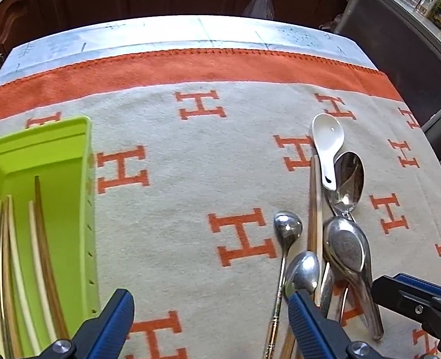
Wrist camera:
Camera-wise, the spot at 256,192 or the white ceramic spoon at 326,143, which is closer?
spot at 256,192
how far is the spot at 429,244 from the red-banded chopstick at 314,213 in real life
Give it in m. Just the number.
0.173
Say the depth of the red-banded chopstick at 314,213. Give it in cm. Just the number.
23.1
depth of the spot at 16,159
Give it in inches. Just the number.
7.9
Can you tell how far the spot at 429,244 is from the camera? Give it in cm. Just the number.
24.3
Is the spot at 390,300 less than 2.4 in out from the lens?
no
